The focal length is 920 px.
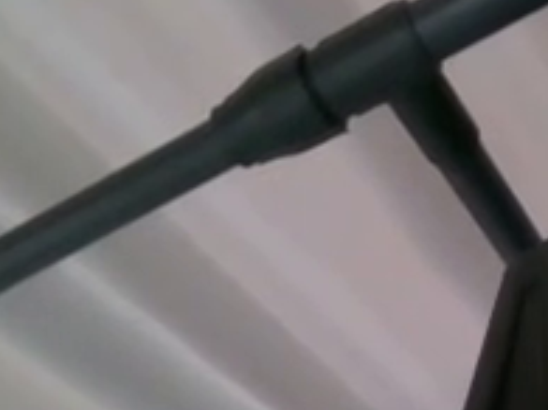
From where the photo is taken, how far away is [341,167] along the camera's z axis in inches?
48.45

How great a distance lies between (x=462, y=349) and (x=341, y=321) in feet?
0.646

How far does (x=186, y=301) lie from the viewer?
1391mm

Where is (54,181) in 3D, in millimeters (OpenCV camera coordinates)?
(-262, -26, 1249)

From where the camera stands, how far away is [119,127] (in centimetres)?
121.0

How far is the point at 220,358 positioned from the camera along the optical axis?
1423 mm

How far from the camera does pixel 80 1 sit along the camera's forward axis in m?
1.086

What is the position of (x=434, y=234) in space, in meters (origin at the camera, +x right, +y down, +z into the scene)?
(0.228, 0.041, 1.289)

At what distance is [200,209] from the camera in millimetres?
1304

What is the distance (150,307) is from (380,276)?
0.330 meters

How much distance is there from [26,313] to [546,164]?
744 millimetres

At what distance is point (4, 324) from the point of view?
53.14 inches

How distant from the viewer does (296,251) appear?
1.356 m

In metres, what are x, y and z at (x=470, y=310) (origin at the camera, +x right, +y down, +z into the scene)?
(0.302, 0.162, 1.384)

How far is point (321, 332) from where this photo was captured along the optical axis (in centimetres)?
147.4
